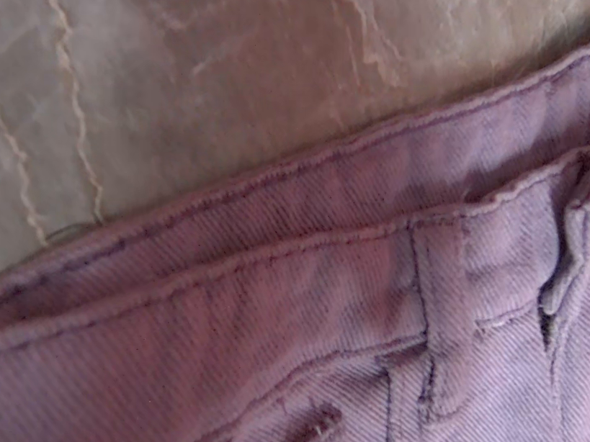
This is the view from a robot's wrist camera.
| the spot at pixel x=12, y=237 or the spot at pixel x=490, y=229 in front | the spot at pixel x=12, y=237 |
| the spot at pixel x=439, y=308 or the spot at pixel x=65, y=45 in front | the spot at pixel x=65, y=45 |
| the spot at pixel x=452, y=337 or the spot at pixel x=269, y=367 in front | the spot at pixel x=269, y=367 |
